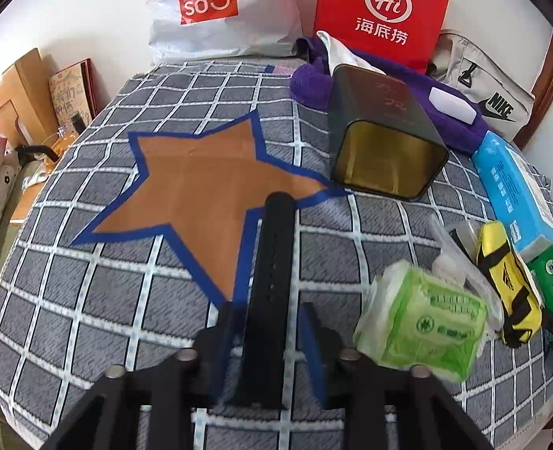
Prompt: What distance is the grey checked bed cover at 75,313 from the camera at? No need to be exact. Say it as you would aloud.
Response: Ten centimetres.

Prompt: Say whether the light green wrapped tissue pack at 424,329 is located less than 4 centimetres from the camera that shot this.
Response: No.

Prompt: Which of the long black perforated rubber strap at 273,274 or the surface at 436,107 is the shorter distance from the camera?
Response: The long black perforated rubber strap at 273,274.

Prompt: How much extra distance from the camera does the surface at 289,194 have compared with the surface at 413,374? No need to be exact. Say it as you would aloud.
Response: Ten centimetres.

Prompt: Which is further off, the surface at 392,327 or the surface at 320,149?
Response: The surface at 320,149.

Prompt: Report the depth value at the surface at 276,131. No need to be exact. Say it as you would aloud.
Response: Twenty centimetres.

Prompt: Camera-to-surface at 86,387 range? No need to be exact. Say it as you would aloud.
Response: Eight centimetres.

